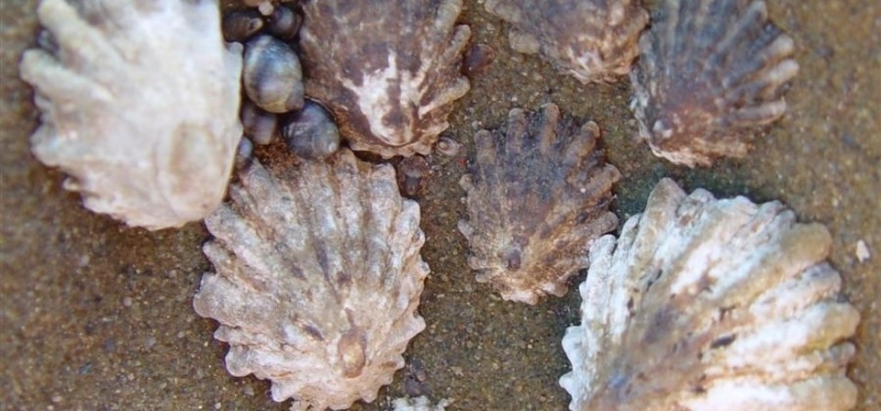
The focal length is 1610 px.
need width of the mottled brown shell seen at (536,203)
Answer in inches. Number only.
0.6
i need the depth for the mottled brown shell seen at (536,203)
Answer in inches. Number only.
6.3
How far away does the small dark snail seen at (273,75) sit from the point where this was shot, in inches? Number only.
6.0
